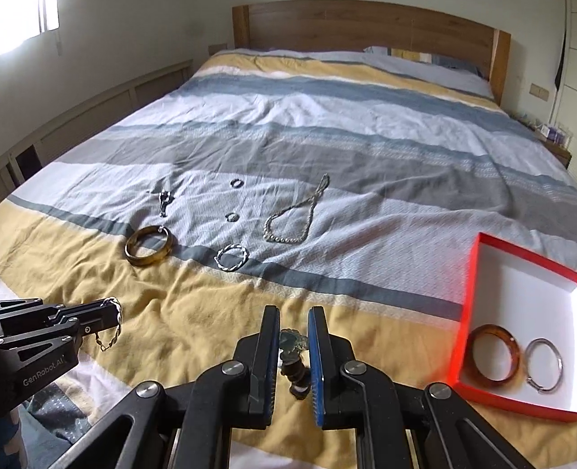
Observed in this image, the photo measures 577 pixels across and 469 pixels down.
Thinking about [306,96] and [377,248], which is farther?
[306,96]

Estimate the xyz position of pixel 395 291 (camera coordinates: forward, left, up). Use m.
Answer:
(0.290, -0.120, -0.063)

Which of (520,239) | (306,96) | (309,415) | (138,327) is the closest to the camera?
(309,415)

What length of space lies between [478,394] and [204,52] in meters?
2.431

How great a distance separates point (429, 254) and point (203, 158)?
17.98 inches

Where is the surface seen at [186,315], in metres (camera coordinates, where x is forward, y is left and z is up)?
(0.272, 0.109, -0.085)

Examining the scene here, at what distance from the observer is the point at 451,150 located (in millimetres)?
549

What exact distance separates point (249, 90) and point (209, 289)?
988 millimetres

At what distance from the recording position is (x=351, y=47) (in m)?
1.437

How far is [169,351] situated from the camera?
0.237m

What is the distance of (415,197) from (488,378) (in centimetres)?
29.8

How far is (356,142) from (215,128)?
0.366m

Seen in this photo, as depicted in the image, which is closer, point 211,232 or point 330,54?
point 211,232

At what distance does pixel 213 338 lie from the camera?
251mm

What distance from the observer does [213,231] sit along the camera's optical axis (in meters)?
0.372

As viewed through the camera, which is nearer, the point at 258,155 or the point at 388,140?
the point at 258,155

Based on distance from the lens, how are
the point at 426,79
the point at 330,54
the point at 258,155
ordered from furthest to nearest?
the point at 330,54 → the point at 426,79 → the point at 258,155

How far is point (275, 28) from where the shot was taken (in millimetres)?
1500

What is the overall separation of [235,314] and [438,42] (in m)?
1.852

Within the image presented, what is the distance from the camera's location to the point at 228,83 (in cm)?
114.4

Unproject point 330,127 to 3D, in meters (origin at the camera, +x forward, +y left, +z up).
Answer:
(0.649, -0.104, 0.267)

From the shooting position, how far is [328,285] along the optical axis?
0.301m

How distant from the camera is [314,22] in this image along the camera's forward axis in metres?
1.399
